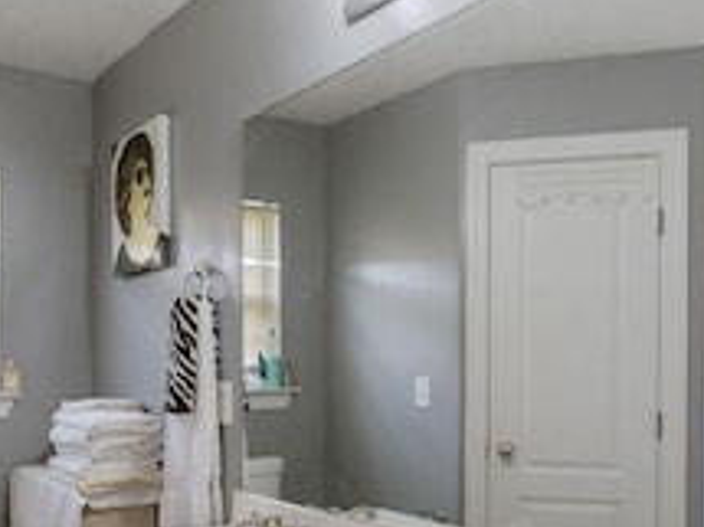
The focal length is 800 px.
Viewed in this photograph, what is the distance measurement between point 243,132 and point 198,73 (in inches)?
15.3

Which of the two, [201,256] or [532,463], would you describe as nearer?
[532,463]

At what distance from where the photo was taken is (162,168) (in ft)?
8.79

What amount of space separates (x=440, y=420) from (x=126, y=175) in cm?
168

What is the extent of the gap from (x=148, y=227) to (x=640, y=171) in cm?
168

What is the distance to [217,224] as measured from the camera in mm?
2396

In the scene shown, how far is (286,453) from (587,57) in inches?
45.6

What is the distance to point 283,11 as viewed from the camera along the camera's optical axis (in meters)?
2.23

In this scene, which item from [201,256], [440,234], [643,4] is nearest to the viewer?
[643,4]

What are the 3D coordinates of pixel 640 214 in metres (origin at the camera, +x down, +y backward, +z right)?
(-0.07, -1.49, 0.46)

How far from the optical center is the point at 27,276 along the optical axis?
3020 millimetres

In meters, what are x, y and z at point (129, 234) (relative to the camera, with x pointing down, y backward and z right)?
(-0.10, -2.83, -0.82)

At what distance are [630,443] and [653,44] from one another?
0.66 m

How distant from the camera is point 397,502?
1.77m

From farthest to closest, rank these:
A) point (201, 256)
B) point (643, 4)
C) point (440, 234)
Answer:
point (201, 256) > point (440, 234) > point (643, 4)

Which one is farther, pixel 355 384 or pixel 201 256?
pixel 201 256

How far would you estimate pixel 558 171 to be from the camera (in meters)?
1.60

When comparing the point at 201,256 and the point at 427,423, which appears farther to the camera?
the point at 201,256

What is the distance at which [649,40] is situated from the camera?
59.3 inches

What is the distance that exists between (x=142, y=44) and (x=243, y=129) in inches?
34.8

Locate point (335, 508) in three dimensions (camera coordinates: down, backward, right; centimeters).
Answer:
(60, -192, -5)

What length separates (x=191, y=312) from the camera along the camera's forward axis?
7.72 feet

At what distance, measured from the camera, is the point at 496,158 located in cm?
168
